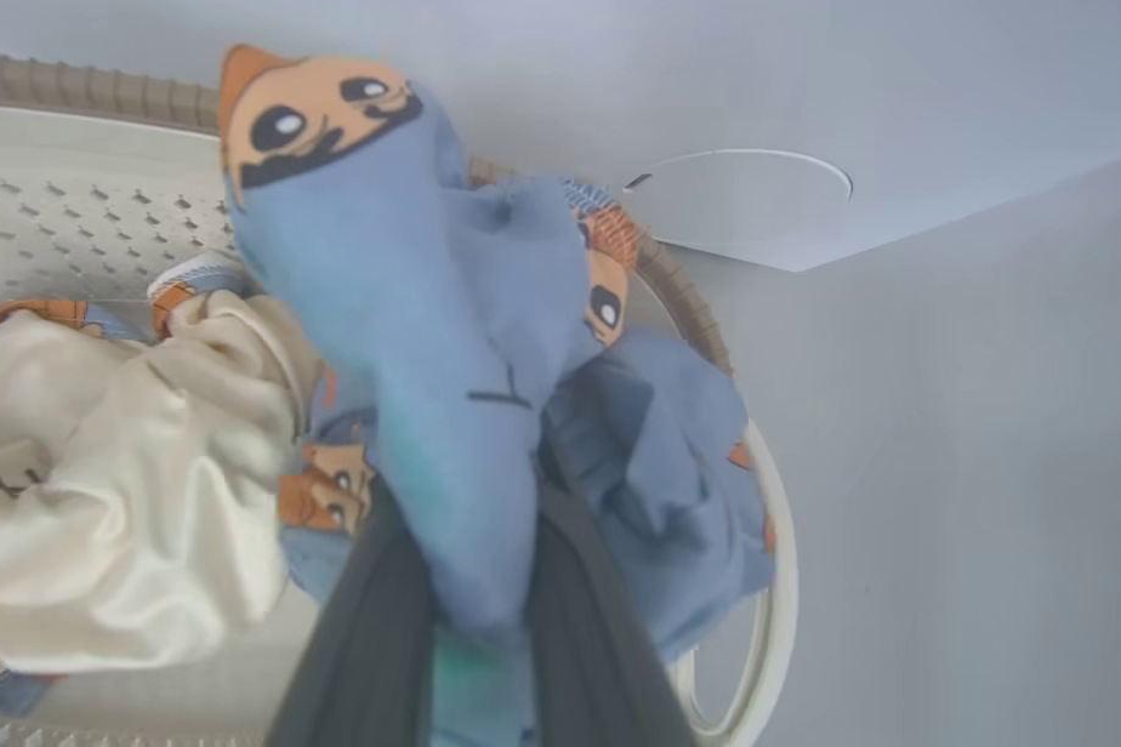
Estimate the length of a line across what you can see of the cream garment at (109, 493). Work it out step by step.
Actual size ≈ 10.5 cm
Endpoints: (94, 329), (127, 669)
Size in the image = √((127 − 94)² + (669 − 329)²) = 342 px
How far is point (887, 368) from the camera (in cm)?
41.2
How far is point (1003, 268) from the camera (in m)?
0.497
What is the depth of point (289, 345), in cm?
20.5
